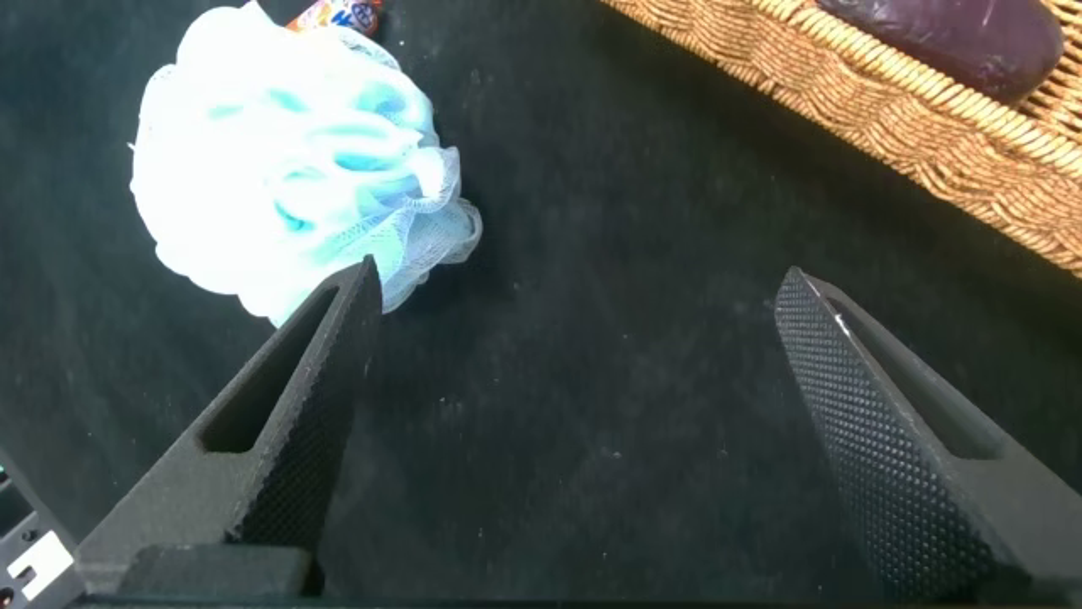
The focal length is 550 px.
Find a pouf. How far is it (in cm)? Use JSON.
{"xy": [288, 153], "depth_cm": 20.4}
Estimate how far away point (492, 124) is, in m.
0.292
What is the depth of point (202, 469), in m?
0.073
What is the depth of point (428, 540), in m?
0.285
